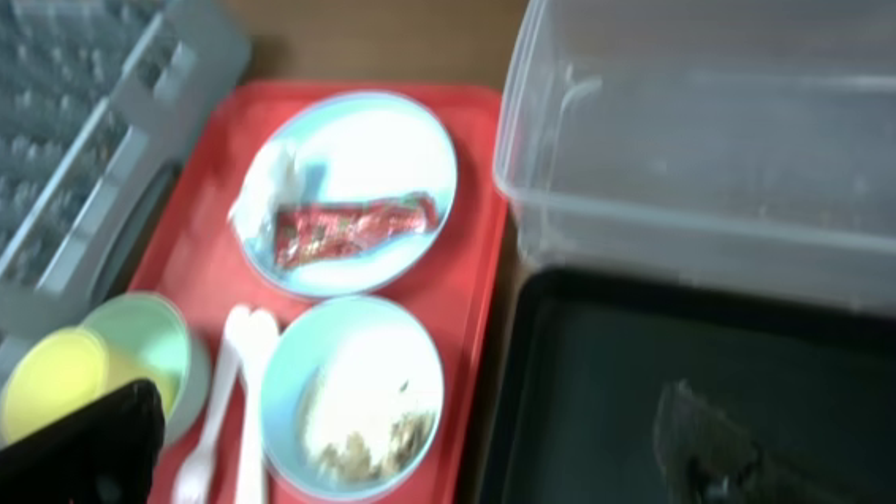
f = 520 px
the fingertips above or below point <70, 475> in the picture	above
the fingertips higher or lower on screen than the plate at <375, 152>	lower
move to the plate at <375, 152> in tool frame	3 cm to the left, then 6 cm down, then 35 cm forward
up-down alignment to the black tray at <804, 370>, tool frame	13 cm down
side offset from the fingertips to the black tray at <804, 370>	23 cm to the right
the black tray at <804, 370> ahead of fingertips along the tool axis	16 cm
